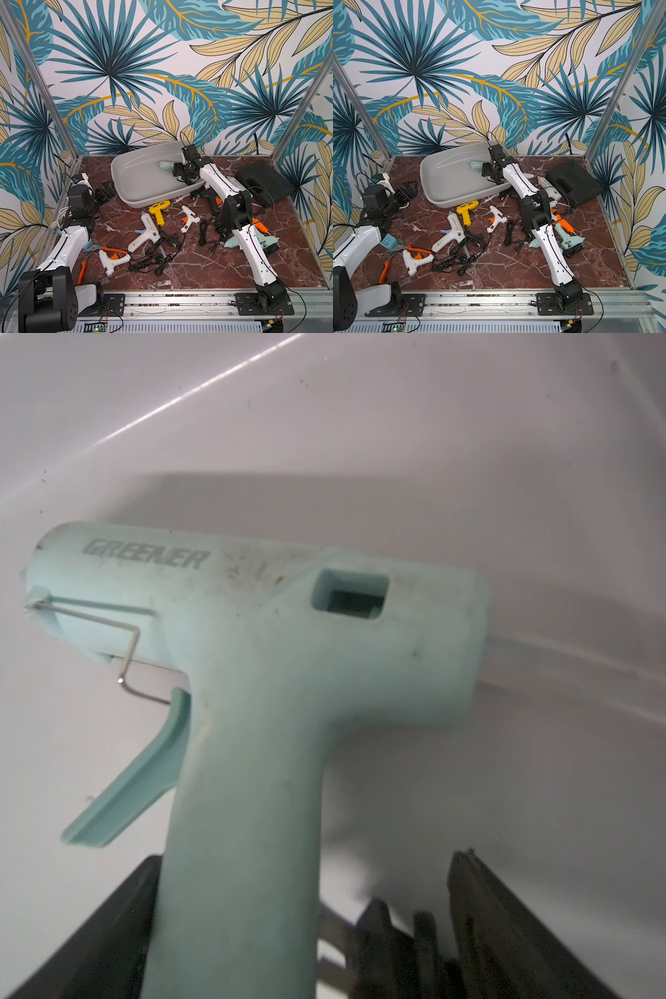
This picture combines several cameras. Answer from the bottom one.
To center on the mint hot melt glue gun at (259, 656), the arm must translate left.
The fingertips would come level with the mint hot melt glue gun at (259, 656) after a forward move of 14 millimeters.
